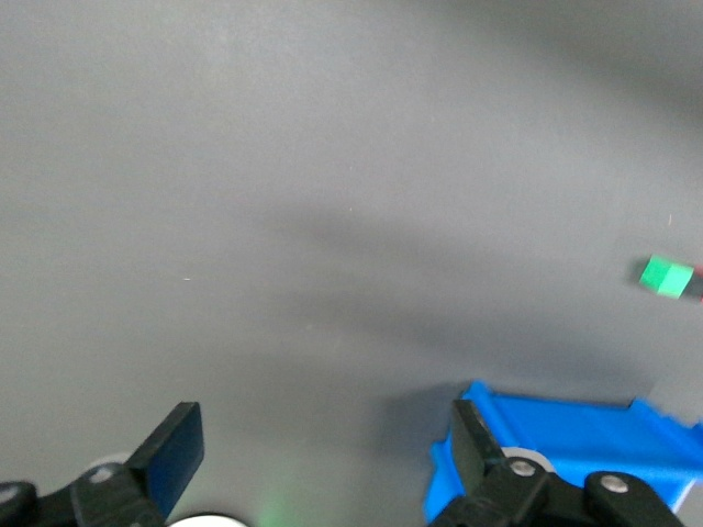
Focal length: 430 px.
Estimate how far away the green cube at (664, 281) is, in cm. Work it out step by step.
Real span: about 4.5 cm
Endpoints: (660, 294), (671, 261)
Span in pixels = sqrt((671 - 660)^2 + (294 - 261)^2) = 35 px
Distance = focal length * real span / span in pixels = 430 * 4.5 / 35 = 55.3 cm
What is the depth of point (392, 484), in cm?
66.4
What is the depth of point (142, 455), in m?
0.117
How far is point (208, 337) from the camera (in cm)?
53.8
